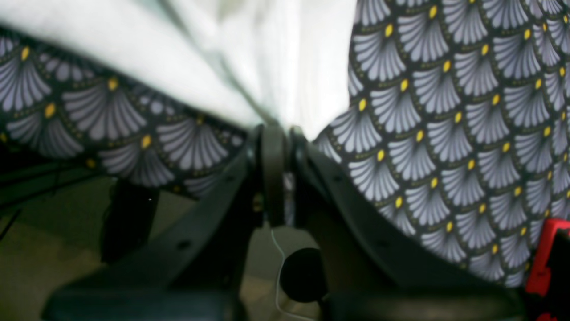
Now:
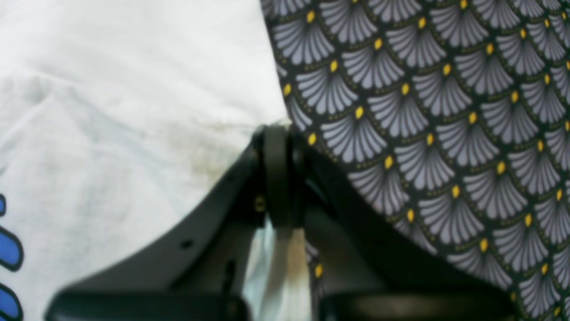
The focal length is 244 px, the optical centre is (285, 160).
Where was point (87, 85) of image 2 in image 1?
out of view
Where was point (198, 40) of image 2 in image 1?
out of view
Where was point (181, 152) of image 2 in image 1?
out of view
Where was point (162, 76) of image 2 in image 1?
out of view
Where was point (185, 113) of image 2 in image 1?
out of view
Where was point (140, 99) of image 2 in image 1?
out of view
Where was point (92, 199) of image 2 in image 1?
out of view
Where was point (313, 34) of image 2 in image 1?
out of view
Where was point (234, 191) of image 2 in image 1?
on the gripper
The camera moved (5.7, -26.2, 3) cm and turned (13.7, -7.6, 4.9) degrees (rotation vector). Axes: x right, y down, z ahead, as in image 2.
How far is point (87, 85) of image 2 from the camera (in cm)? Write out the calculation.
In image 1: out of view, so can't triangulate
Depth by eye ~ 12.2 cm
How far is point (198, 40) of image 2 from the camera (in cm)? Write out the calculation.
In image 1: out of view, so can't triangulate
Depth by eye ~ 12.8 cm
